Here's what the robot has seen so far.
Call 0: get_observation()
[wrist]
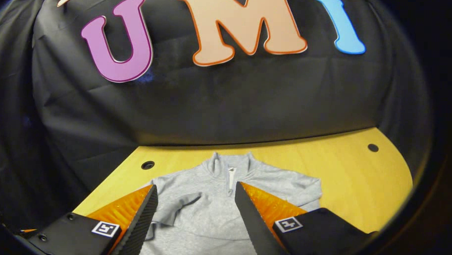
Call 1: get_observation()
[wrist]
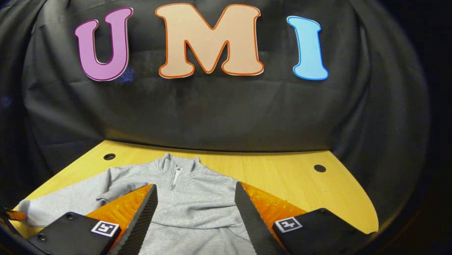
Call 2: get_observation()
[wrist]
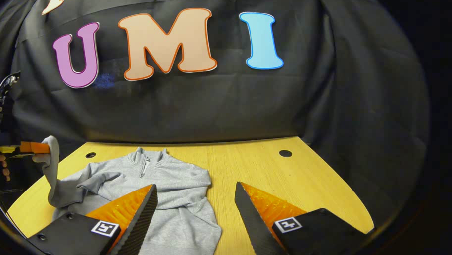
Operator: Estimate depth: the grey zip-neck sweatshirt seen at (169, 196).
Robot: About 14.4in.
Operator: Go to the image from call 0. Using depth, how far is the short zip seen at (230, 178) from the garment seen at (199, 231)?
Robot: I'd say 7.6in.
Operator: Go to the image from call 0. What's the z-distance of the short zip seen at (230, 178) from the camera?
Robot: About 16.9in from the camera.
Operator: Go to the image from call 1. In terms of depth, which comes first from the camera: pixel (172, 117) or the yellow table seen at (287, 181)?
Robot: The yellow table seen at (287, 181) is nearer the lens.
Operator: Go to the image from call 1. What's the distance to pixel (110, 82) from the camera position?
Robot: I'd estimate 18.6in.
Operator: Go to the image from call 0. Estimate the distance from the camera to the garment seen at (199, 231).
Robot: Approximately 10.7in.
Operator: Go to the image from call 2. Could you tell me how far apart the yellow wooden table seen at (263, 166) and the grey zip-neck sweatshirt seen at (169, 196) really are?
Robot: Looks like 13.4in.
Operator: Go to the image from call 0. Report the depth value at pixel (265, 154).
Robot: Approximately 20.9in.
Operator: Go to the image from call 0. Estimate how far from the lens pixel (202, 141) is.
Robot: 23.5in.
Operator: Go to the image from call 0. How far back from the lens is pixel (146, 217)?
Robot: Looks like 3.7in.
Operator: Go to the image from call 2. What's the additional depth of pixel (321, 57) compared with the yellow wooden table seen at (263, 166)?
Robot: By about 4.6in.
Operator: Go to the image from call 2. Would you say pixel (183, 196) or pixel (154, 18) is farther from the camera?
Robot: Pixel (154, 18) is deeper.
